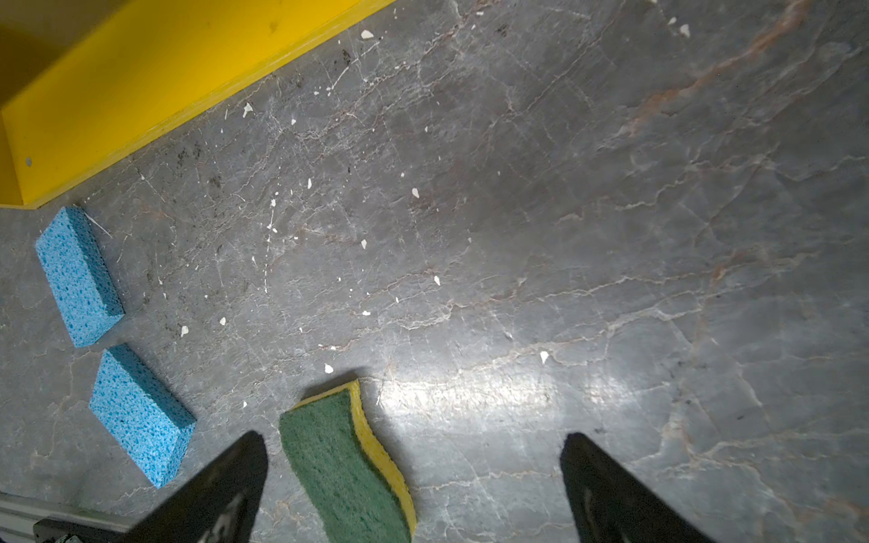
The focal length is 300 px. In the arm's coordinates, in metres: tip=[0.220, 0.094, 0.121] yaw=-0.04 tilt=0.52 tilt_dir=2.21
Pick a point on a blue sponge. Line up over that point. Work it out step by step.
Blue sponge: pixel (134, 406)
Where the gripper would land: (469, 341)
Offset right in the picture ~ -0.324 m
Offset up in the picture ~ -0.087 m
Picture right, in the arm's axes = (cos(yaw), sin(yaw)) = (cos(-0.04), sin(-0.04)) = (0.999, -0.040)
Picture up, in the arm's axes = (-sin(yaw), cos(yaw)) = (0.040, 0.999)
Move = offset right * picture right + offset up * picture up = -0.324 * (0.999, -0.040) + (-0.087) * (0.040, 0.999) = (-0.327, -0.074) m
Target = tip + move = (0.220, 0.094) + (-0.327, -0.074) = (-0.107, 0.020) m
Length of the move = sqrt((-0.327)**2 + (-0.074)**2) = 0.335 m
Lined up already (within 0.02 m)? 0.335 >= 0.02, so no
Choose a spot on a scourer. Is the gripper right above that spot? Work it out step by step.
Scourer: pixel (348, 473)
Where the gripper would land: (469, 341)
Offset right in the picture ~ -0.079 m
Offset up in the picture ~ -0.090 m
Picture right, in the arm's axes = (cos(yaw), sin(yaw)) = (cos(-0.04), sin(-0.04)) = (0.999, -0.040)
Picture up, in the arm's axes = (-sin(yaw), cos(yaw)) = (0.040, 0.999)
Move = offset right * picture right + offset up * picture up = -0.079 * (0.999, -0.040) + (-0.090) * (0.040, 0.999) = (-0.083, -0.087) m
Target = tip + move = (0.220, 0.094) + (-0.083, -0.087) = (0.137, 0.007) m
Length of the move = sqrt((-0.083)**2 + (-0.087)**2) = 0.120 m
Lined up (within 0.02 m)? 0.120 >= 0.02, so no
